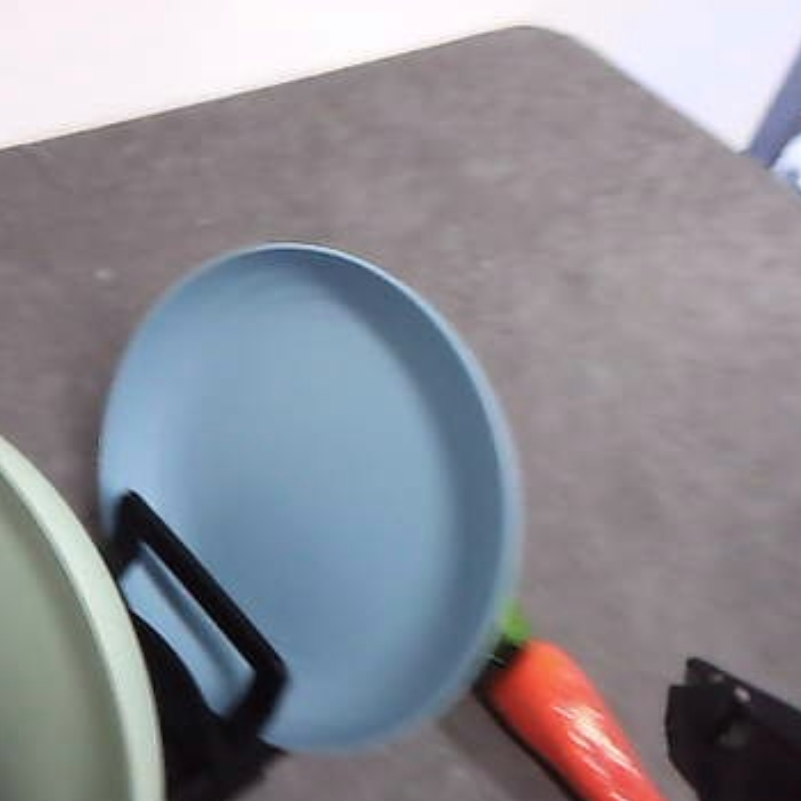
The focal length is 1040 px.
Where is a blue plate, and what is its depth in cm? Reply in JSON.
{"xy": [303, 417], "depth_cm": 42.9}
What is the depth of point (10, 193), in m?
0.65
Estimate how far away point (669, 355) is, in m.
0.69
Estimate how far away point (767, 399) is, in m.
0.68
